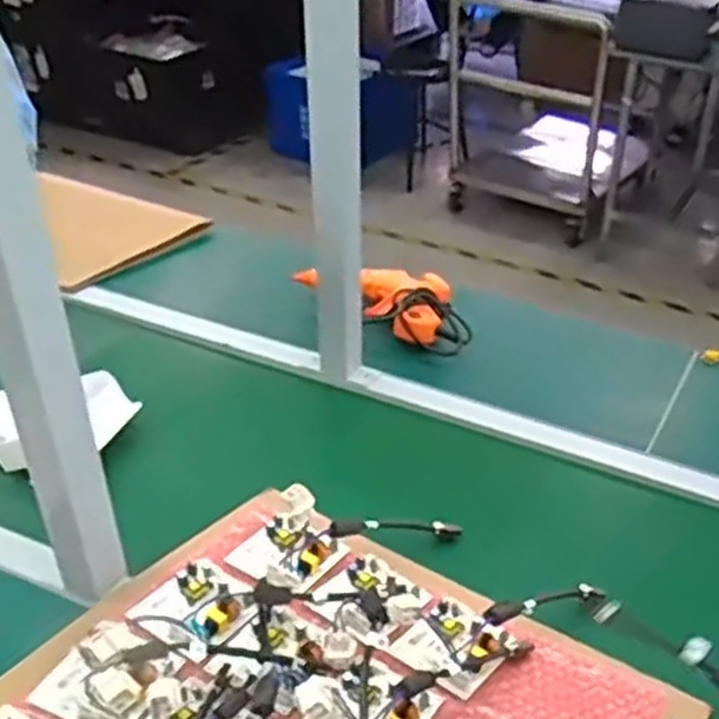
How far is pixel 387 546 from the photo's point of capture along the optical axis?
852 mm

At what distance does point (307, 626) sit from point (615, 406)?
672 mm

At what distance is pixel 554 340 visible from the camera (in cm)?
127.3

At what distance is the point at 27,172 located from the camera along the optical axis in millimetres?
632

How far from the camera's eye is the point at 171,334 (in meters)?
1.226

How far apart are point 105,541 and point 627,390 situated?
2.544 feet

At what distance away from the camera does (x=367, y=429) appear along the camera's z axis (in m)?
1.194

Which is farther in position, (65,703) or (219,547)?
(219,547)

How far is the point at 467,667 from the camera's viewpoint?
708mm

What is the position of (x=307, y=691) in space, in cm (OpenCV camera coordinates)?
(-3.9, 24.5, 63.1)

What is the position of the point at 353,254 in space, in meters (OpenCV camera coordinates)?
(-0.005, -0.122, 1.077)

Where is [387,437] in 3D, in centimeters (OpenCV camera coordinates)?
(3.9, 10.7, 118.3)

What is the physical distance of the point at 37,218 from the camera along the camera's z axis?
2.126 feet

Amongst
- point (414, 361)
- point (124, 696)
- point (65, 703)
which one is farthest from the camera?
point (414, 361)

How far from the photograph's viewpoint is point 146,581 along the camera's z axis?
80.5 cm

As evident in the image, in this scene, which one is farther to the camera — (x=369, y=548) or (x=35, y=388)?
(x=369, y=548)

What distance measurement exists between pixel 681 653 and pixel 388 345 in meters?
0.620

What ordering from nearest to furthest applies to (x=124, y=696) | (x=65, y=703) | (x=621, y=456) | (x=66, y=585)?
(x=124, y=696)
(x=65, y=703)
(x=66, y=585)
(x=621, y=456)

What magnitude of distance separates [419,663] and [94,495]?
30.5 cm

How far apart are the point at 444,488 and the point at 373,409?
0.473ft

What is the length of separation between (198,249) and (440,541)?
785mm

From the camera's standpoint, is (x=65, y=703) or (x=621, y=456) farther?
(x=621, y=456)

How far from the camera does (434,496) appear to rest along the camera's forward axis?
1187 mm
